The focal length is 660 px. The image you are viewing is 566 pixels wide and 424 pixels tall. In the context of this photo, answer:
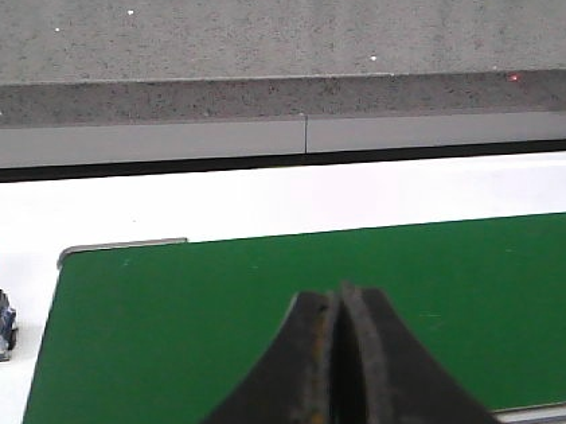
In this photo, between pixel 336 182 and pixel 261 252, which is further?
pixel 336 182

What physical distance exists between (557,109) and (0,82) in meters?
0.494

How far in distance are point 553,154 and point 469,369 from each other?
0.362m

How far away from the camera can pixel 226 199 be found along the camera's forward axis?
0.587 metres

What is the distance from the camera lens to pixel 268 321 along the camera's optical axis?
0.382m

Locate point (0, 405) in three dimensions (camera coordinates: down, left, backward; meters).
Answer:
(0.118, 0.171, -0.427)

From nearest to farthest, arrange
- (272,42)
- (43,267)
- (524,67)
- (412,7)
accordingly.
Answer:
1. (43,267)
2. (524,67)
3. (272,42)
4. (412,7)

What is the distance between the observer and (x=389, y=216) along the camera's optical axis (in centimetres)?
56.7

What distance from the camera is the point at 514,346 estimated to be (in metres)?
0.361

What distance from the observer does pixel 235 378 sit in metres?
0.351

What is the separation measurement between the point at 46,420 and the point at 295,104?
0.341 m

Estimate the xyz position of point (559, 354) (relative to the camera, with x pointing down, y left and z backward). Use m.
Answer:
(0.078, -0.151, -0.355)

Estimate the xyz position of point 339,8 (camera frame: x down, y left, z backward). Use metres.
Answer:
(-0.217, -0.060, -0.695)

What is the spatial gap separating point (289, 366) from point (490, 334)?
306 millimetres

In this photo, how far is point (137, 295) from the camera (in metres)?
0.400

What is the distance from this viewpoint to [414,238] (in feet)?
1.427

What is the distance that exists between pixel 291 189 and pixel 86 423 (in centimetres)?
30.9

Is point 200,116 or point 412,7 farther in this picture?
point 412,7

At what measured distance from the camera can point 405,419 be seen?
0.245ft

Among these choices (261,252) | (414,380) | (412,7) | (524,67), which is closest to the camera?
(414,380)

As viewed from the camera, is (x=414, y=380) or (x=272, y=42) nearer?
(x=414, y=380)

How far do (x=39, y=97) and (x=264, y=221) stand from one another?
0.696 feet

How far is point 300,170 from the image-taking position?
623 millimetres
